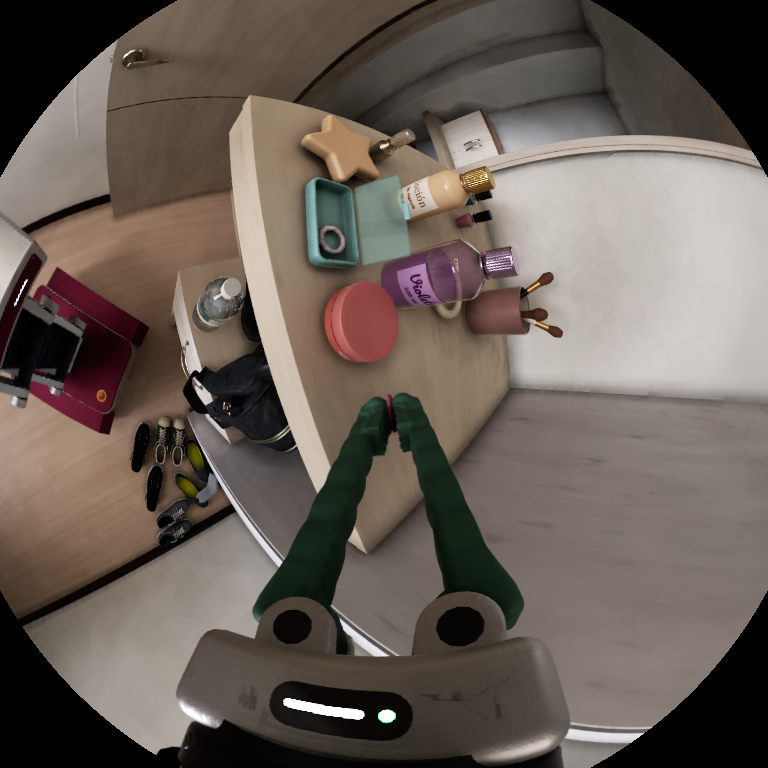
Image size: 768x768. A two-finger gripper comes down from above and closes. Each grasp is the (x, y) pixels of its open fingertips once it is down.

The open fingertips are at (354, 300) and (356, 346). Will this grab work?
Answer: No

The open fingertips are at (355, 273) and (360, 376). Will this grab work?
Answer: Yes

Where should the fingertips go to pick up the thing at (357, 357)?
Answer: [[348, 273], [366, 374]]

